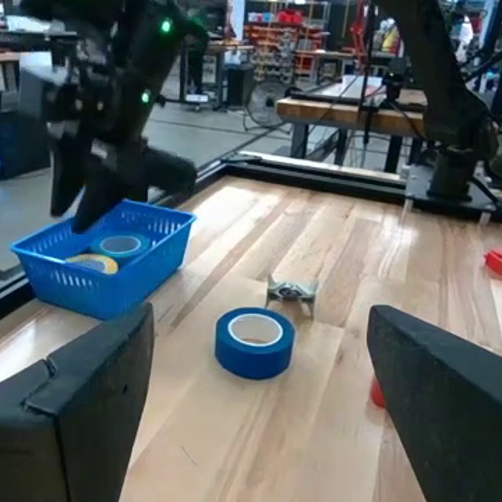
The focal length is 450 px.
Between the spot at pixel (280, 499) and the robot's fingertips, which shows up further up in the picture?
The robot's fingertips are further up in the picture.
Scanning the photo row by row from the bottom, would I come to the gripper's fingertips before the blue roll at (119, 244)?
Yes.
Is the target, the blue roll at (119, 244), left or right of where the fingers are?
I'm going with left.
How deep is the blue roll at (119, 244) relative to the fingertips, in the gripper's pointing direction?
About 37.6 cm along the axis.
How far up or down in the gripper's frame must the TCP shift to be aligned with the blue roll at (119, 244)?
The gripper should go 10.1 cm down.
